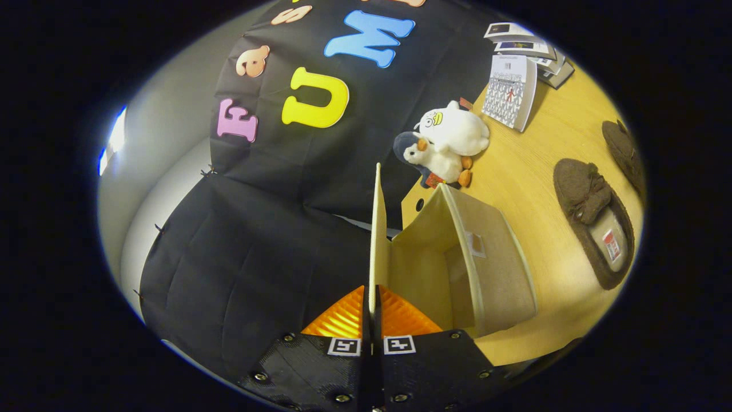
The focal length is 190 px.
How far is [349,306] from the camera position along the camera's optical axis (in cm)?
10.7

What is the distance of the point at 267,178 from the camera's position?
943 mm

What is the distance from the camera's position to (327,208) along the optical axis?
3.476 ft

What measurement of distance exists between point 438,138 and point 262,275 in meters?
0.856

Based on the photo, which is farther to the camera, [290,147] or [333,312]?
[290,147]

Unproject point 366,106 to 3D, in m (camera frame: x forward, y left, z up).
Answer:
(0.655, 0.018, 0.504)

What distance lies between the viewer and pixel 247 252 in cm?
70.0

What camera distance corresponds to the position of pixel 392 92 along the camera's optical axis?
0.598 metres

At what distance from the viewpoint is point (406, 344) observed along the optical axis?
62 millimetres

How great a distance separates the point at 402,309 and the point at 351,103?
0.810 meters

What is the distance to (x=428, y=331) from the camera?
0.252 feet

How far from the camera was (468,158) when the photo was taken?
440 millimetres

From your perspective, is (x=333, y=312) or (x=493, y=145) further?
(x=493, y=145)

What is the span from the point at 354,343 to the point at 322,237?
89.3 cm

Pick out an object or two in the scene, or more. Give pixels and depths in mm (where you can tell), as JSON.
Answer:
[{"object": "penguin", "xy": [434, 163], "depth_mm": 450}, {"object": "wooden table", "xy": [532, 166]}, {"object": "white duck", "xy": [454, 131], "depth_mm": 387}, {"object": "beige fabric storage box", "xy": [492, 263]}]

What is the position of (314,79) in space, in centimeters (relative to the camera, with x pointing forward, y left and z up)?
(56.8, 23.5, 64.3)

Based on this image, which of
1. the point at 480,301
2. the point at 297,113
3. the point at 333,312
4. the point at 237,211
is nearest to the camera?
the point at 333,312

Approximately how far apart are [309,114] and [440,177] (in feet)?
2.117
